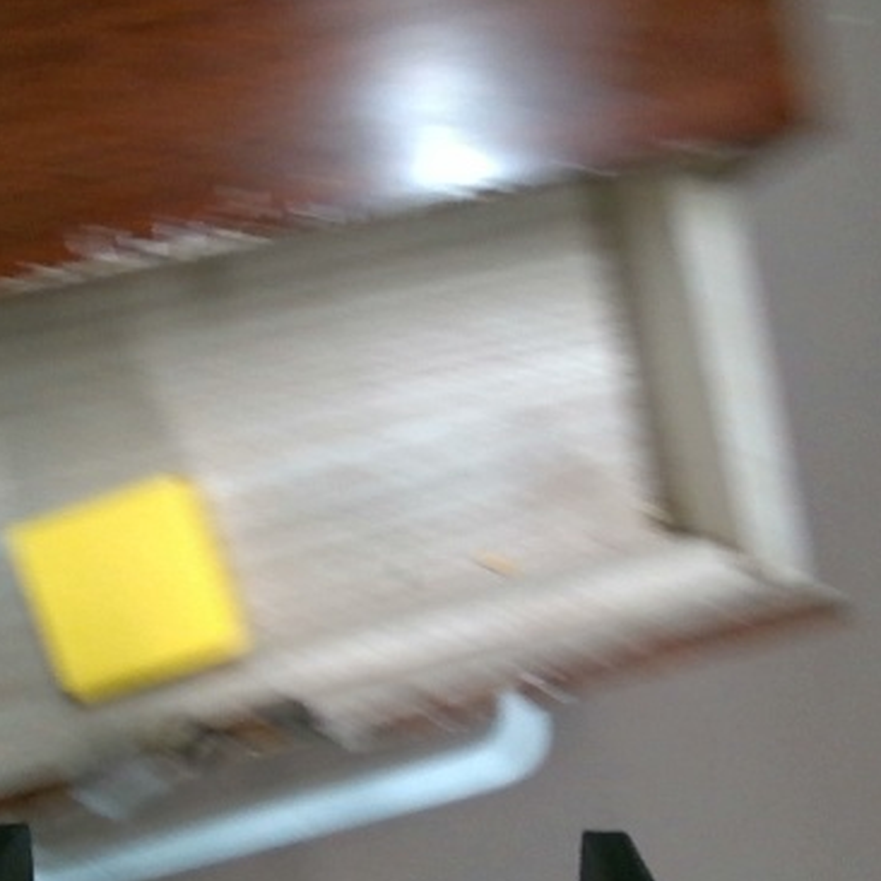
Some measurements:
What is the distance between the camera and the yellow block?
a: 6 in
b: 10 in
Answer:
b
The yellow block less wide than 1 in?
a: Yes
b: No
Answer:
b
